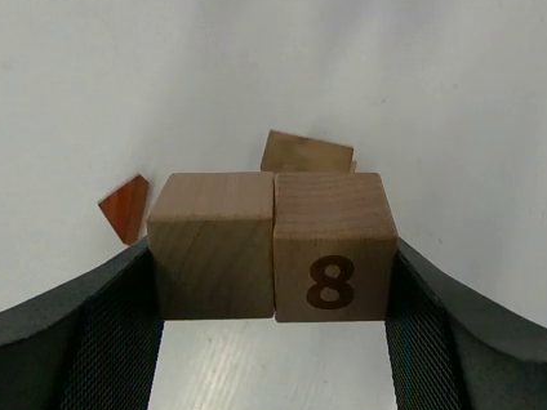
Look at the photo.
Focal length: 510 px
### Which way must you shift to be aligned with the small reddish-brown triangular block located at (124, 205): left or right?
left

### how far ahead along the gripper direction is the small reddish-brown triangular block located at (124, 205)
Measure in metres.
0.164 m

